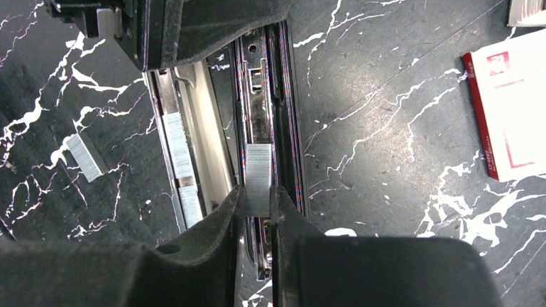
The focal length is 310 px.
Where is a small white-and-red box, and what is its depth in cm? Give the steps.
Pixel: (517, 69)
Edges: (511, 39), (540, 173)
Apparent span = sqrt((540 - 511)^2 + (173 - 39)^2) = 137 px
True span: about 6.7 cm
Depth = focal length * true span / apparent span = 310 * 6.7 / 137 = 15.2 cm
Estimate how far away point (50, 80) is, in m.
0.209
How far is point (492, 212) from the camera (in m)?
0.169
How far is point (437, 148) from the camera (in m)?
0.169
